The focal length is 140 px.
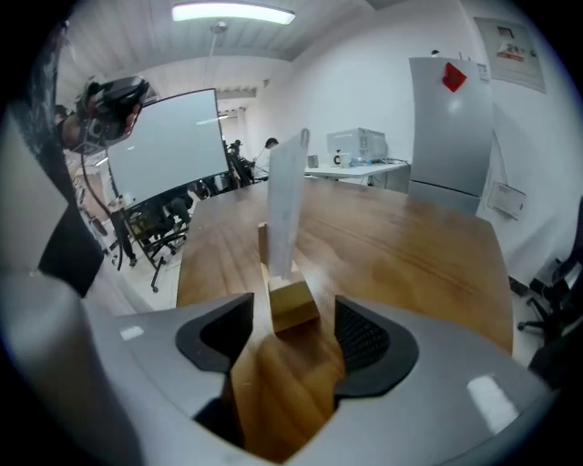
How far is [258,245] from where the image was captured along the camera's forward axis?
0.245 meters

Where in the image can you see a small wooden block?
(294,306)

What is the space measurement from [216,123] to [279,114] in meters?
2.027

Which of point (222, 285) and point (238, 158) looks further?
point (238, 158)

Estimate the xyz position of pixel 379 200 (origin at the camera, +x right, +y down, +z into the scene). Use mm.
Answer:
(244, -85, 348)

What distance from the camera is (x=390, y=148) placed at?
3.804ft

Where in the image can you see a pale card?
(286, 205)

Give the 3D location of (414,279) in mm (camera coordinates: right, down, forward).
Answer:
(147, 61, 130)

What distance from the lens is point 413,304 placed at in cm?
10.6

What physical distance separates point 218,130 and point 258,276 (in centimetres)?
151.0

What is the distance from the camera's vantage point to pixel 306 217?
0.317 meters

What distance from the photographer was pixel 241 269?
19.6 cm

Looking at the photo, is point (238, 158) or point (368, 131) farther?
point (238, 158)

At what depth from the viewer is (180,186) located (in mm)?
1078

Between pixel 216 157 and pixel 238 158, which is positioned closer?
pixel 216 157

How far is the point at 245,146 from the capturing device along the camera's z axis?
417.8 centimetres

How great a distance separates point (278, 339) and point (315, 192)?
1.506ft

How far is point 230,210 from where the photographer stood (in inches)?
17.65

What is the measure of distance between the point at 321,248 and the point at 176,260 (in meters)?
2.372
